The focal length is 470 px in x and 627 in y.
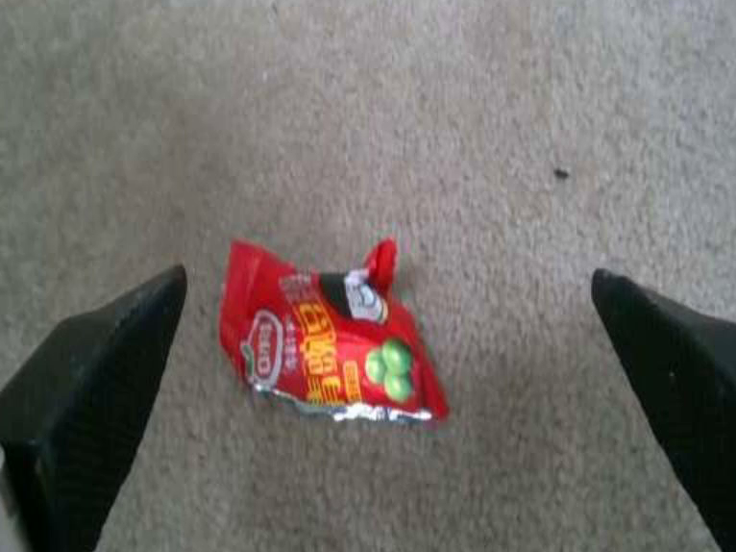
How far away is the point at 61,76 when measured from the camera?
0.666 feet

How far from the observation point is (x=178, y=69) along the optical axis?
20.4 cm

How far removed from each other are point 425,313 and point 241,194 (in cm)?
8.0

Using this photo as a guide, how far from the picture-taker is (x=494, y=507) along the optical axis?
149 millimetres

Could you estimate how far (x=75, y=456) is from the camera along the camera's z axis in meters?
0.073

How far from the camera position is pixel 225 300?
0.161 meters

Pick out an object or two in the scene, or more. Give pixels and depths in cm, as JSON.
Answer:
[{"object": "small red wrapper", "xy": [328, 348], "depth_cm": 15.3}]

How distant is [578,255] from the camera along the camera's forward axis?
0.177 metres

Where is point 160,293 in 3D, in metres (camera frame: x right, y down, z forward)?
(-0.047, 0.003, 0.104)

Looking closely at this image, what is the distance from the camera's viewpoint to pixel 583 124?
0.640 feet

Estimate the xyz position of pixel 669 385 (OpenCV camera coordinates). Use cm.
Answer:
(6.0, 1.6, 9.6)

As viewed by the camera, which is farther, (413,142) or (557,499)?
(413,142)

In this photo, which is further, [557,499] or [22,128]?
[22,128]

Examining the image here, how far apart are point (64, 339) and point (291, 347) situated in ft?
0.255

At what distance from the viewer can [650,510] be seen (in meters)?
0.149

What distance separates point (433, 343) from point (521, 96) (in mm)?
92

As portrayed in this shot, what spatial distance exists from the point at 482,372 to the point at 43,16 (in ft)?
0.769
